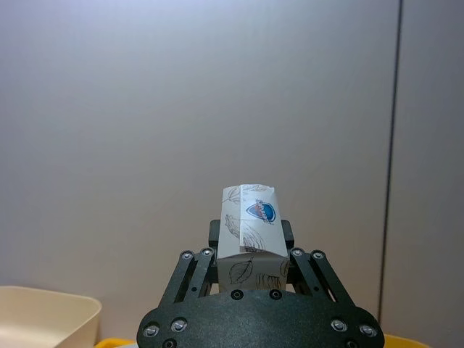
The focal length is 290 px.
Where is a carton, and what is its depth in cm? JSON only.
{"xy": [251, 249], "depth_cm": 14.0}
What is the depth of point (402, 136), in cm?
41.7
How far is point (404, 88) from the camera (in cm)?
41.7
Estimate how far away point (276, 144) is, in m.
0.454
